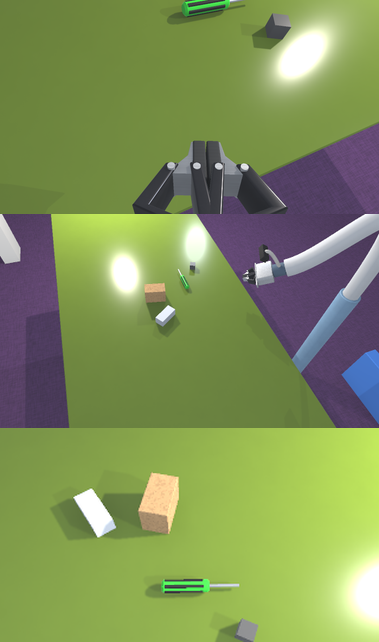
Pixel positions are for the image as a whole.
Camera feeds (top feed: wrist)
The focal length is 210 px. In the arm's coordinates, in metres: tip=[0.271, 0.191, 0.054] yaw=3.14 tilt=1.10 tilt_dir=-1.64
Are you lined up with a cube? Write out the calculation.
Cube: at (277, 26)
Going straight down, the gripper lands at: (190, 171)
Error right in the picture ≈ 0.122 m
Error up in the picture ≈ 0.204 m
Picture right, in the arm's axes = (cos(yaw), sin(yaw)) = (cos(3.14), sin(3.14)) = (-1.000, 0.002)
Picture up, in the arm's axes = (-sin(yaw), cos(yaw)) = (-0.002, -1.000)
Move = error right × picture right + error up × picture up = 0.122 × (-1.000, 0.002) + 0.204 × (-0.002, -1.000) = (-0.122, -0.204) m
Target = tip + move = (0.271, 0.191) + (-0.122, -0.204) = (0.149, -0.013) m
Length of the move = √((-0.122)² + (-0.204)²) = 0.238 m
Lined up (within 0.02 m)? 0.238 ≥ 0.02, so no
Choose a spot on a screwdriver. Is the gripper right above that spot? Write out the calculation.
Screwdriver: at (204, 6)
Going straight down, the gripper lands at: (190, 171)
Error right in the picture ≈ 0.016 m
Error up in the picture ≈ 0.236 m
Picture right, in the arm's axes = (cos(yaw), sin(yaw)) = (cos(3.14), sin(3.14)) = (-1.000, 0.002)
Picture up, in the arm's axes = (-sin(yaw), cos(yaw)) = (-0.002, -1.000)
Move = error right × picture right + error up × picture up = 0.016 × (-1.000, 0.002) + 0.236 × (-0.002, -1.000) = (-0.016, -0.236) m
Target = tip + move = (0.271, 0.191) + (-0.016, -0.236) = (0.255, -0.045) m
Length of the move = √((-0.016)² + (-0.236)²) = 0.237 m
Lined up (within 0.02 m)? 0.237 ≥ 0.02, so no
